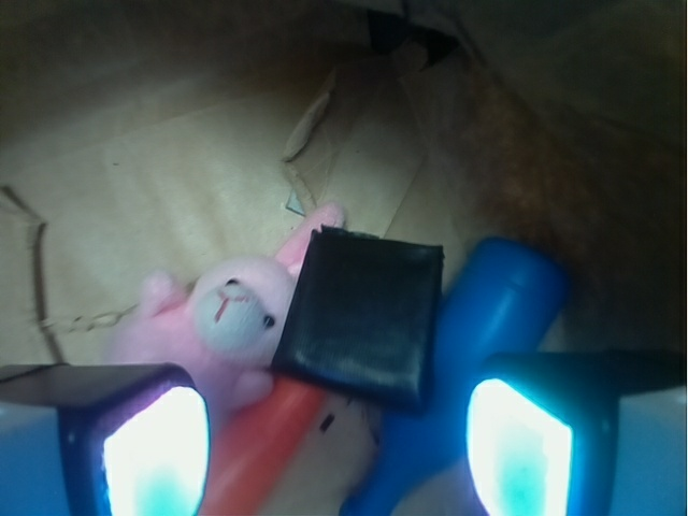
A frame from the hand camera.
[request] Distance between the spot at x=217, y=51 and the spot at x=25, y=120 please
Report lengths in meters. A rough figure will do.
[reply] 0.08 m
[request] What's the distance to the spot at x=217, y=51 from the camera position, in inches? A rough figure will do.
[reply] 5 in
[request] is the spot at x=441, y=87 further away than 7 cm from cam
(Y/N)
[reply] Y
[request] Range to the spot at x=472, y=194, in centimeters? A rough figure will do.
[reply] 13 cm
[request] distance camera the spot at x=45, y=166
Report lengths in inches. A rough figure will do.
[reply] 5 in
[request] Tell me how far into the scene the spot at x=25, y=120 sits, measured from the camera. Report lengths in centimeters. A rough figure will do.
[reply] 12 cm
